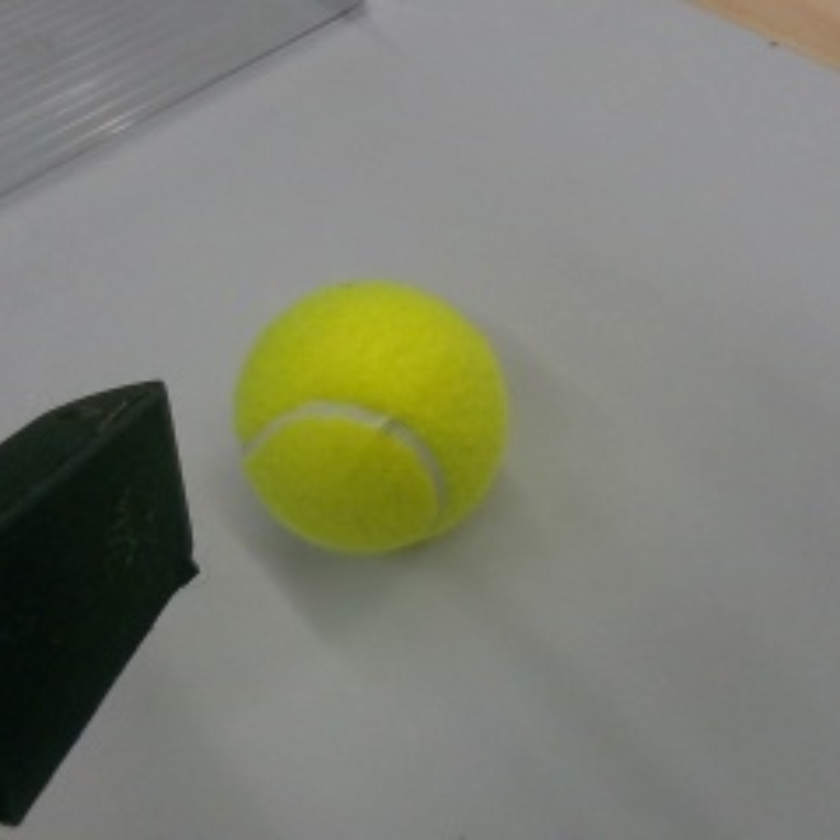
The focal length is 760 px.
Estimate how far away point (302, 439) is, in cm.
16.1
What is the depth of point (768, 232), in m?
0.27
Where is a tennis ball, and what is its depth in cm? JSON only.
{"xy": [369, 393], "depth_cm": 16.0}
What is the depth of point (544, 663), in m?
0.19
